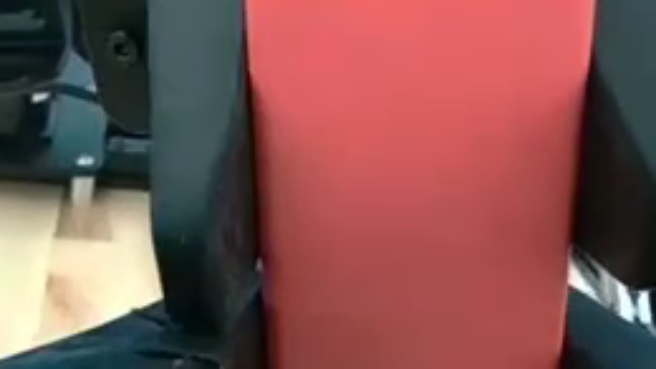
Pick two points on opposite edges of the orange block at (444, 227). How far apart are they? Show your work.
True size ≈ 3.1 cm
Endpoints: (261, 227), (571, 227)
Apparent size = 571 - 261 = 310 px
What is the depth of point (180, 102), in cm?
7.7
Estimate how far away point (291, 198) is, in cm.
7.8
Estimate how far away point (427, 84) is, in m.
0.08
